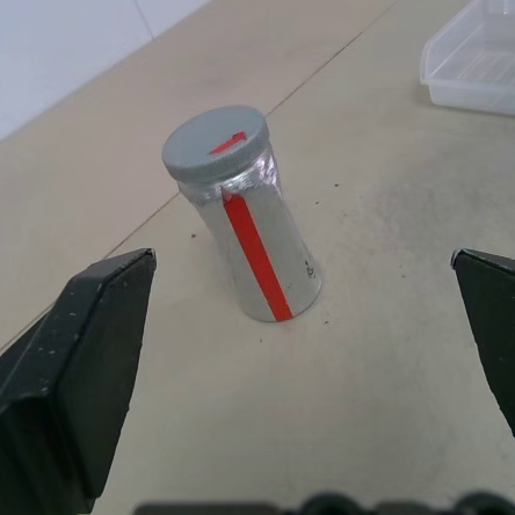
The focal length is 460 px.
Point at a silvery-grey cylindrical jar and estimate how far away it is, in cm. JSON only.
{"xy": [219, 158], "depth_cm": 19.5}
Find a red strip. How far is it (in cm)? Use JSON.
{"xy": [234, 204], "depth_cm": 21.0}
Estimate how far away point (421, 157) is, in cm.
32.3
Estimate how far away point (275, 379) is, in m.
0.24
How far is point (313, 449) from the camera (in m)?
0.20
